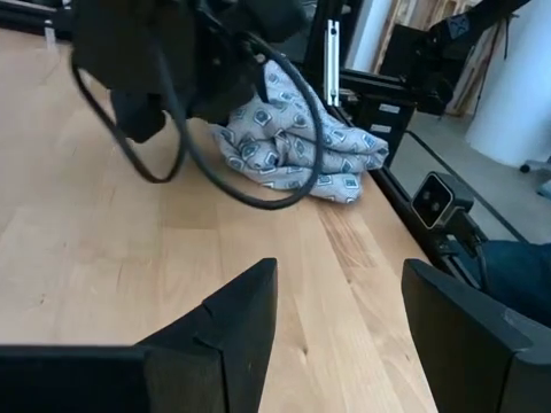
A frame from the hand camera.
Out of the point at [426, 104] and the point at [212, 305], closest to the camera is the point at [212, 305].
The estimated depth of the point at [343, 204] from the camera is 379 mm.
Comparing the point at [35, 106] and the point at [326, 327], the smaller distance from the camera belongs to the point at [326, 327].
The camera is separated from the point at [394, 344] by 245 mm.
